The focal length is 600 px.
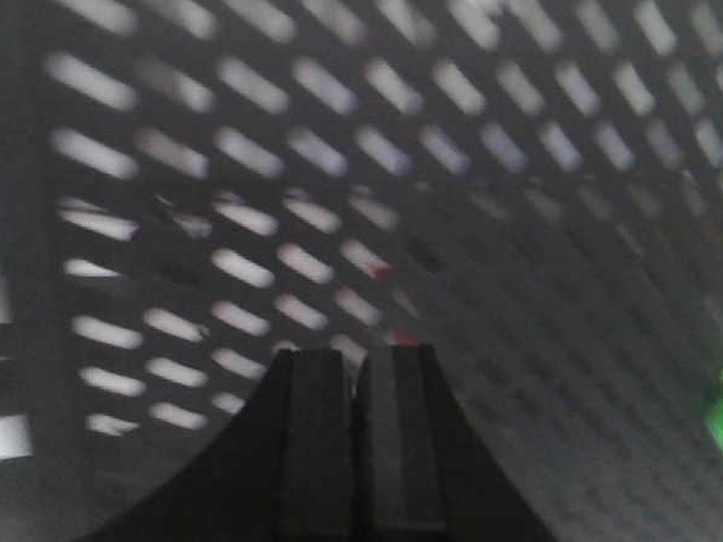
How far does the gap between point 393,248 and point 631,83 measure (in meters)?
0.075

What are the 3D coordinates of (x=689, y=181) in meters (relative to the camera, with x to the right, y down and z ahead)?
(0.095, -0.026, 0.177)

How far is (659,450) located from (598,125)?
0.146 meters

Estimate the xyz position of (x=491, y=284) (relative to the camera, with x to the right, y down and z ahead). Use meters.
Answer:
(0.038, 0.004, 0.176)

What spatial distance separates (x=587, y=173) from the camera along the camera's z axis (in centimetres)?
16.6

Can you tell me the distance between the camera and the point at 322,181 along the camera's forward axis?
0.147 metres

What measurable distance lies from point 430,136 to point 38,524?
0.152m

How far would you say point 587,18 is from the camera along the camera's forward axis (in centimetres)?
14.5

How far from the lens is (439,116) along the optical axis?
147 millimetres

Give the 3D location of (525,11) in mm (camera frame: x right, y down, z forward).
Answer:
(38, -61, 140)

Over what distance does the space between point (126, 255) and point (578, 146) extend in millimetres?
118

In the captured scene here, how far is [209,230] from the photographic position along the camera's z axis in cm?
14.5

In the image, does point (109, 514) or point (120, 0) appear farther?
point (109, 514)

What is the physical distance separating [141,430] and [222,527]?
0.114m

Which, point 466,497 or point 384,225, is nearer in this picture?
point 466,497

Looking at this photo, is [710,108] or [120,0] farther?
[710,108]

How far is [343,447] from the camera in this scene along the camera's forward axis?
0.268 ft

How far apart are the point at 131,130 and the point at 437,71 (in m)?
0.071

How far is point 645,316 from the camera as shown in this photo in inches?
7.89

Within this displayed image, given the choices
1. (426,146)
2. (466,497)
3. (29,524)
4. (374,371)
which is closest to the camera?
(466,497)

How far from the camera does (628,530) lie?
268 millimetres

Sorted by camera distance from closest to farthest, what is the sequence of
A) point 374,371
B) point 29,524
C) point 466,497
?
1. point 466,497
2. point 374,371
3. point 29,524

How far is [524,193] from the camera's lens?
0.164 metres
